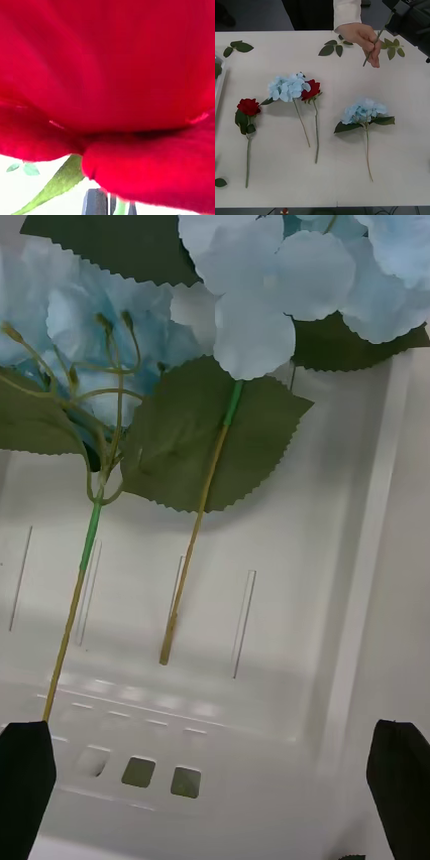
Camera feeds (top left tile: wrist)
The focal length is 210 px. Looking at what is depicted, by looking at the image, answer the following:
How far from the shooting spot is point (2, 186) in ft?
2.095

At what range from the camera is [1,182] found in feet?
2.145

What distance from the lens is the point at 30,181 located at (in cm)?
63.5

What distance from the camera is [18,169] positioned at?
68.8cm
